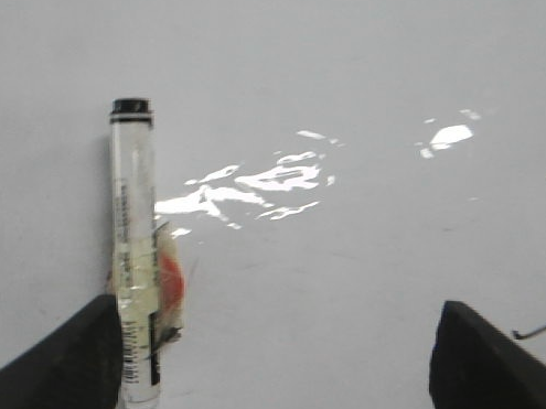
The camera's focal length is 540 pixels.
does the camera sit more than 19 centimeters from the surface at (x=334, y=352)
Yes.
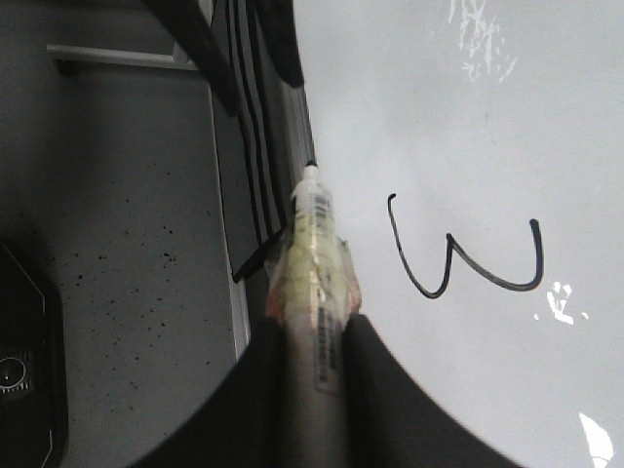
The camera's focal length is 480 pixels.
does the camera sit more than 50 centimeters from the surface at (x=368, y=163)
No.
